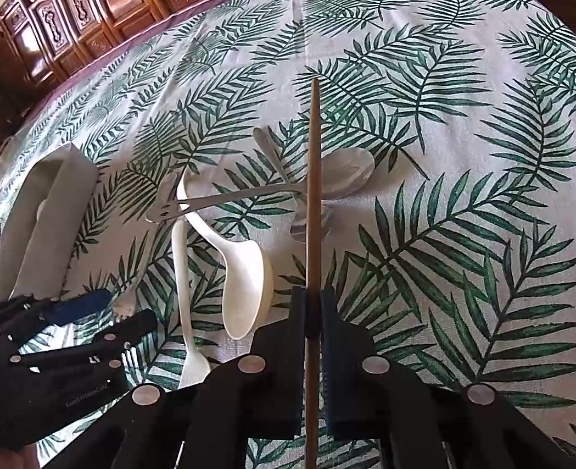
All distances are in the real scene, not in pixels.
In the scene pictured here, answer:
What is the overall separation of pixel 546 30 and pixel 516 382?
335 mm

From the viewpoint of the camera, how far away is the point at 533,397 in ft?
0.385

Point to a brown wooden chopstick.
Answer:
(312,185)

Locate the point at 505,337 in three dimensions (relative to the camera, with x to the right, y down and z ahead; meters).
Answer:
(0.108, 0.054, 0.138)

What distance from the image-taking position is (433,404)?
0.064 metres

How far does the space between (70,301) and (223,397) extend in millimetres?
204

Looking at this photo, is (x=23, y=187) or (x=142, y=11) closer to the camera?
(x=23, y=187)

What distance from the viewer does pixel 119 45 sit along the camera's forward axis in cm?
115.5

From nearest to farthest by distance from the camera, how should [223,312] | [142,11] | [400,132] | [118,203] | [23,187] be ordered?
[223,312]
[400,132]
[118,203]
[23,187]
[142,11]

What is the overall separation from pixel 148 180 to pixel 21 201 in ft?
0.725

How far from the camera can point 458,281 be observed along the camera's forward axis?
16.3cm

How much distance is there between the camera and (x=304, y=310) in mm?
108

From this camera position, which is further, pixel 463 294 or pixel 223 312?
pixel 223 312

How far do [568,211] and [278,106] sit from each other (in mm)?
249

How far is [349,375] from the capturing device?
0.264ft

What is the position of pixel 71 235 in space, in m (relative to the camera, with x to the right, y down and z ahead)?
(-0.235, 0.004, 0.313)

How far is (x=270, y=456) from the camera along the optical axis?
154 mm

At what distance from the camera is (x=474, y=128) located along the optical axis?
0.668ft
